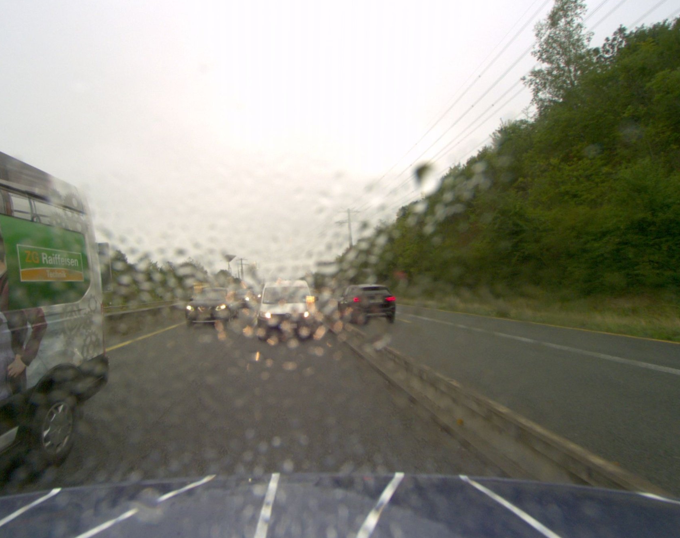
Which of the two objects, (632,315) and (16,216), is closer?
(16,216)

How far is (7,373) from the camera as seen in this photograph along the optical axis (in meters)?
2.26

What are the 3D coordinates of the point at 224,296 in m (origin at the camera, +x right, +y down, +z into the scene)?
(-5.46, 1.28, 16.25)

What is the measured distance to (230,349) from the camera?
965cm

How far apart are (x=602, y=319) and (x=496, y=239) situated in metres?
8.25

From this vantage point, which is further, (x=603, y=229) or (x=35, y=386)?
(x=603, y=229)

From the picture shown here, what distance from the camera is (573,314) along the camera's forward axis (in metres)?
16.1

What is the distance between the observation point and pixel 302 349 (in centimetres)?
974

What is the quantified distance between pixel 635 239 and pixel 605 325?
159 inches

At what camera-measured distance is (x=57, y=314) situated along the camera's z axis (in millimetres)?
2948

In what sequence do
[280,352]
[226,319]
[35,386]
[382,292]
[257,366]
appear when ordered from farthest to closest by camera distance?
[226,319] > [382,292] > [280,352] > [257,366] > [35,386]

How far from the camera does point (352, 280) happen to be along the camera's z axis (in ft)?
230

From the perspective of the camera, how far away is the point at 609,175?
23.2 meters

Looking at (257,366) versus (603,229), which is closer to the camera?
(257,366)

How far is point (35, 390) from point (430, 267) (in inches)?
1291

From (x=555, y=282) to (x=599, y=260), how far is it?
2.59 meters

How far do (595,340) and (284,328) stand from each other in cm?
835

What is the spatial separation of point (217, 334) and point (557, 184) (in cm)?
2193

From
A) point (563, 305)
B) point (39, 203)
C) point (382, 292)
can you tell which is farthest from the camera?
point (563, 305)

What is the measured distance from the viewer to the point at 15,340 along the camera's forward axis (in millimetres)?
2342

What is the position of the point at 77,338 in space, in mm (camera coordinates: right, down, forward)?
(-2624, 683, 3200)

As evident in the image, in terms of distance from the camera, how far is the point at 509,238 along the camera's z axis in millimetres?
21466

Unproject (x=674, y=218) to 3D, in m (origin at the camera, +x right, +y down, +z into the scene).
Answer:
(10.43, -1.53, 14.00)
